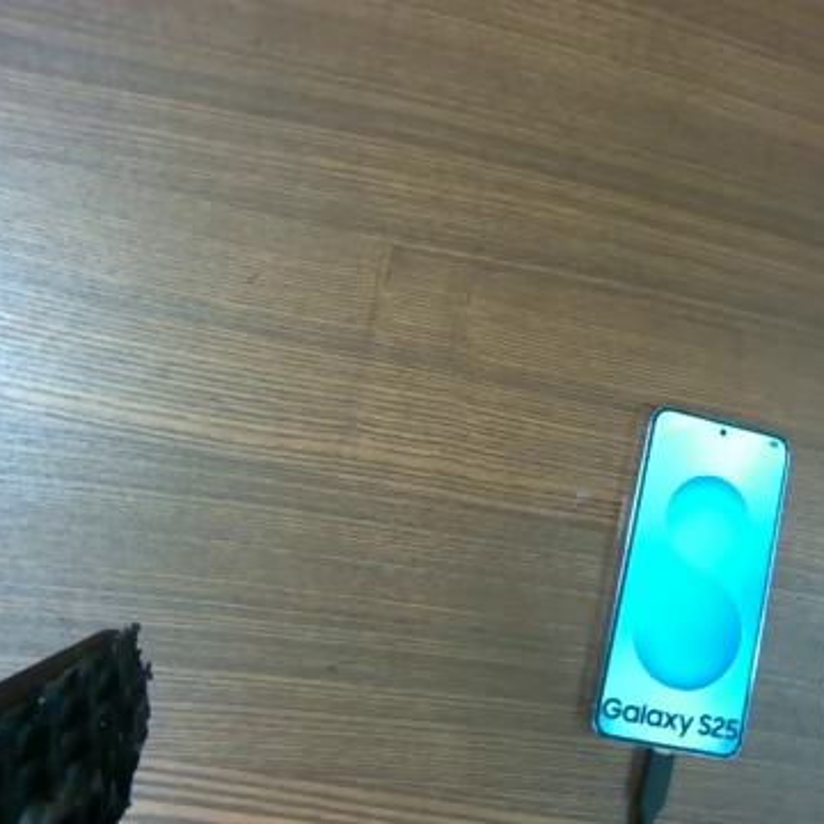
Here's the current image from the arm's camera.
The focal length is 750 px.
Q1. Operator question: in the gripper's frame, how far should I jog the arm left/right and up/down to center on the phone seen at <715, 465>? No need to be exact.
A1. Go 10 centimetres to the right and 10 centimetres down.

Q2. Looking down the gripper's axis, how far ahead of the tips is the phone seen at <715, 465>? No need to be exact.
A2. Still 22 centimetres.

